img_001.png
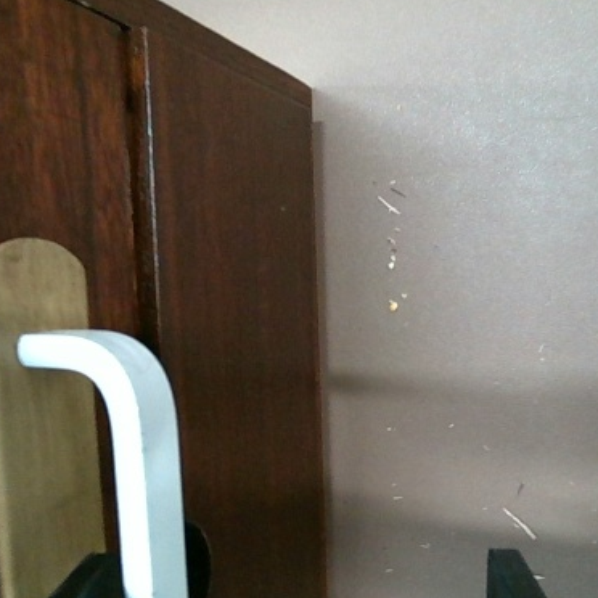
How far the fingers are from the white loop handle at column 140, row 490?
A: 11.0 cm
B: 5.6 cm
B

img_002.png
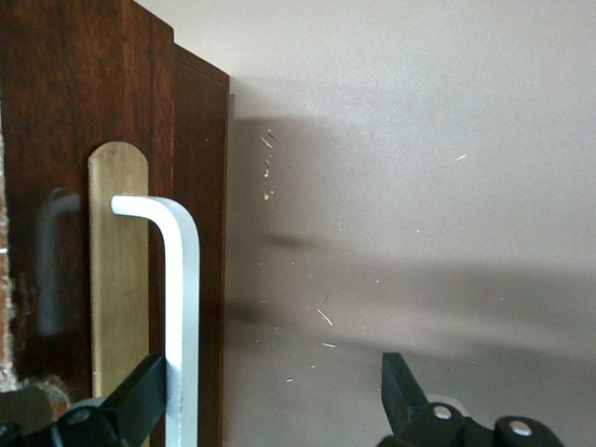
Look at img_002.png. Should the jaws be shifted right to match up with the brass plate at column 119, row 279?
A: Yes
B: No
B

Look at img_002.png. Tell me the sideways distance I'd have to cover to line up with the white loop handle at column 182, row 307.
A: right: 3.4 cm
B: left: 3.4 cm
B

